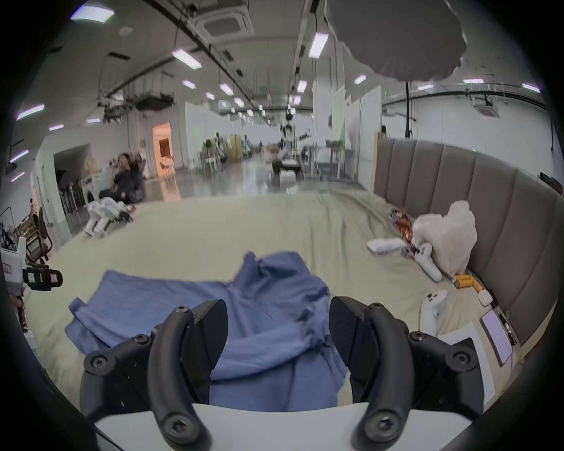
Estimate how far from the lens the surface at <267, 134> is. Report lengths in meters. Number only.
5.94
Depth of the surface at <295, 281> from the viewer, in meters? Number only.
0.34
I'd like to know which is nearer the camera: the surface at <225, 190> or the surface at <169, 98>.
surface at <225, 190>
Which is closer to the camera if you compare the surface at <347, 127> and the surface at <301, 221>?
surface at <301, 221>
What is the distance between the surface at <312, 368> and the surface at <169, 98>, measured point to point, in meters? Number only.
8.08
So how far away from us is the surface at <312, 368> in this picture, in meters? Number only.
0.18
